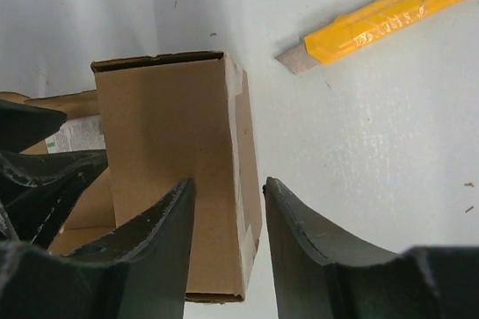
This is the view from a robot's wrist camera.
Relative to the hand, does the slim yellow utility knife at x=387, y=8 fall on the left or right?
=> Should be right.
Teleop check — nudging the hand 0.24 m forward, would it still be short of the slim yellow utility knife at x=387, y=8? Return a boolean.
=> False
